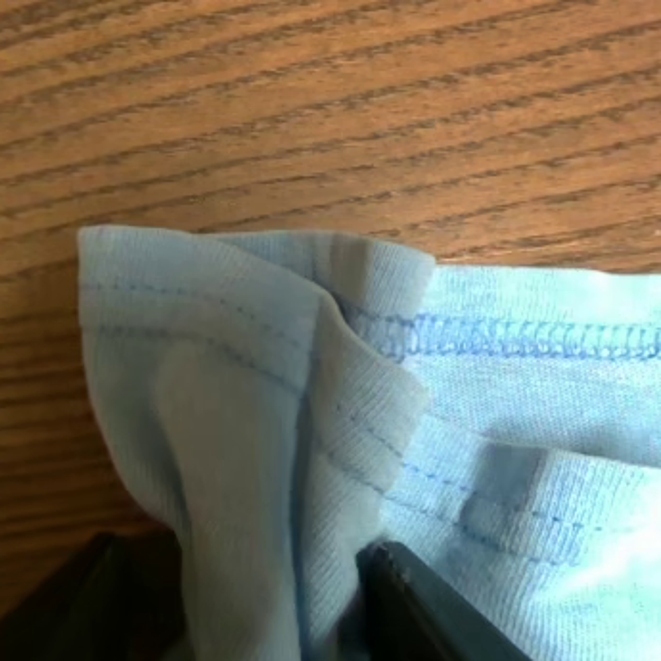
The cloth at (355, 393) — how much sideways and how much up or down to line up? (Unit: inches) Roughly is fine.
right: 1 in; up: 1 in
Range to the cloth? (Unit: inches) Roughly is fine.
4 in
